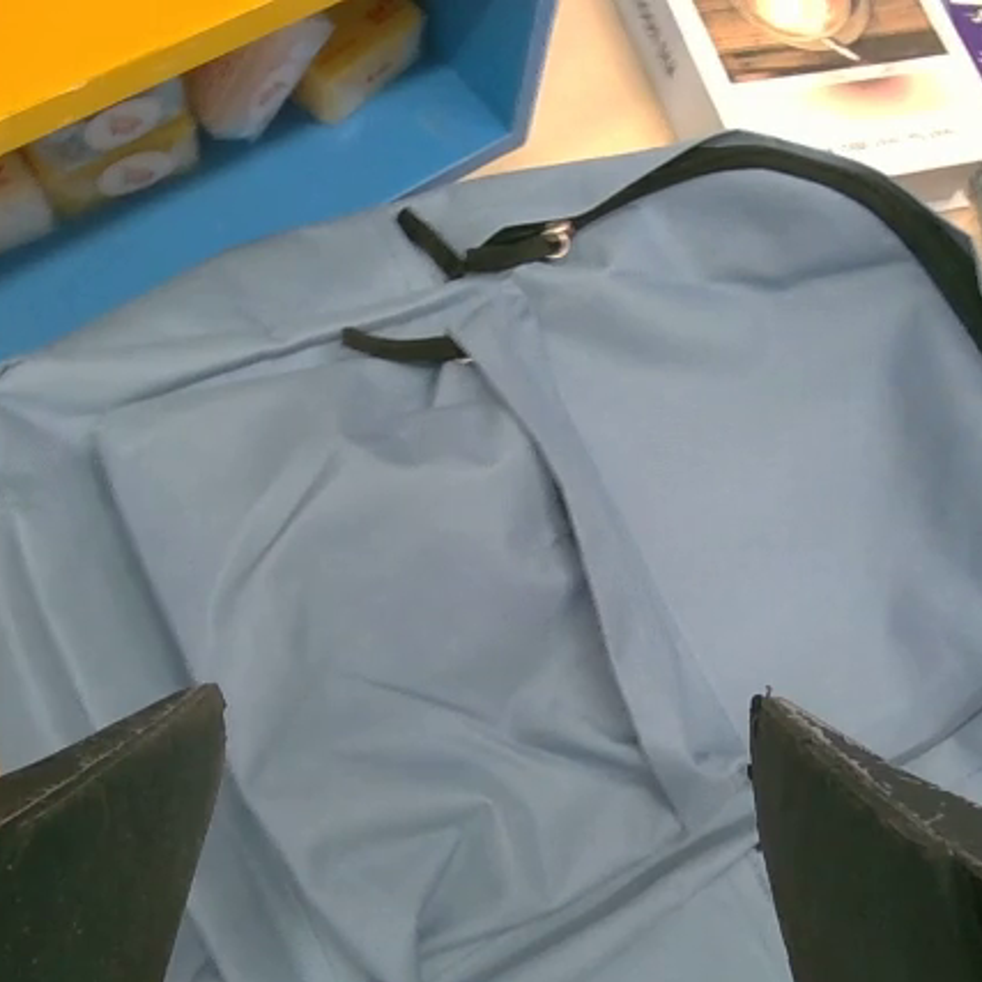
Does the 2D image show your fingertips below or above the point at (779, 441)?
below
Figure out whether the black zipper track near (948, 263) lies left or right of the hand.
right
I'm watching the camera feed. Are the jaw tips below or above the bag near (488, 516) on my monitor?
below
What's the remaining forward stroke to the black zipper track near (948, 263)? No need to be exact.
27 centimetres
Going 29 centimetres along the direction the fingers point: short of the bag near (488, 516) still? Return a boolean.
false
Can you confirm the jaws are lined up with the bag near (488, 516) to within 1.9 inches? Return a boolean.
false
